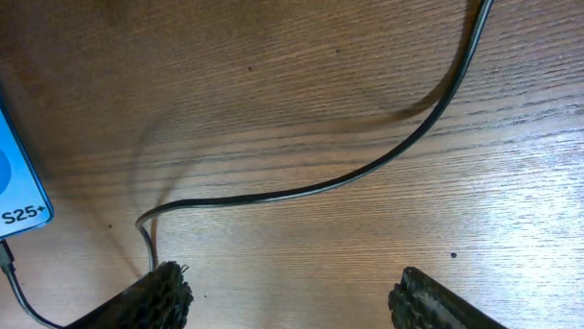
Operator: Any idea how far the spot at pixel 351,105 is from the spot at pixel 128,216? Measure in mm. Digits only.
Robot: 203
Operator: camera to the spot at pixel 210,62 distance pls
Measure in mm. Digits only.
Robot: 173
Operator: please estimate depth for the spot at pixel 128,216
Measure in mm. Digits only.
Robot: 256
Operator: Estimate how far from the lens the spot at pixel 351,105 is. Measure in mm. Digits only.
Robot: 168
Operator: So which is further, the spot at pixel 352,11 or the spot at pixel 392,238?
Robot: spot at pixel 392,238
